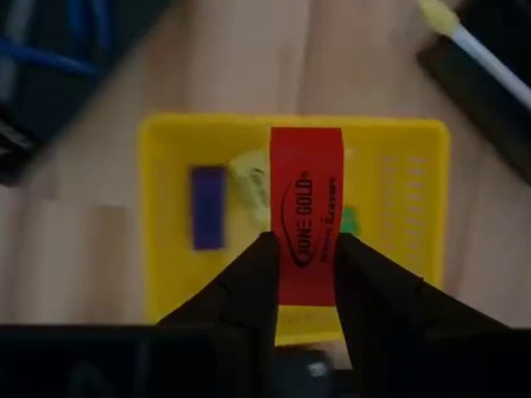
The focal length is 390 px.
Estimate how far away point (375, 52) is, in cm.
25.1
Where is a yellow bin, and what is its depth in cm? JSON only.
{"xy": [408, 184], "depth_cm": 22.8}
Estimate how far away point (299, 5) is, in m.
0.238
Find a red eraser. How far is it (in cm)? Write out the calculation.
Pixel: (307, 184)
Opposite edges: (307, 127), (307, 305)
Size in the image = 305 - 127 = 178 px
Actual size ≈ 4.8 cm
Depth = focal length * actual size / size in the image = 390 * 4.8 / 178 = 10.5 cm
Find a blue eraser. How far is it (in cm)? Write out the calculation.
Pixel: (209, 206)
Opposite edges: (207, 166), (207, 248)
Size in the image = 248 - 166 = 82 px
Actual size ≈ 4.9 cm
Depth = focal length * actual size / size in the image = 390 * 4.9 / 82 = 23.3 cm
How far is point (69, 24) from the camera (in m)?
0.208
